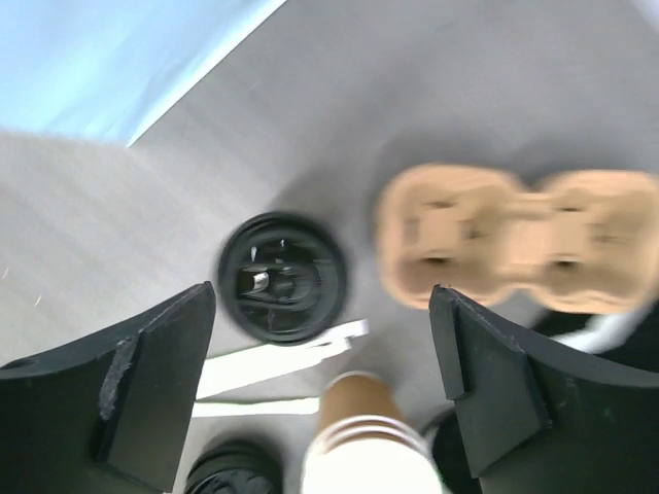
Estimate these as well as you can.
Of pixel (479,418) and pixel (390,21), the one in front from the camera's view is pixel (479,418).
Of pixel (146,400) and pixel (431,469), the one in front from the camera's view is pixel (146,400).
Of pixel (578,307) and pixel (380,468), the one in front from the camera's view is pixel (380,468).
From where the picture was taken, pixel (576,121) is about 33 cm away.
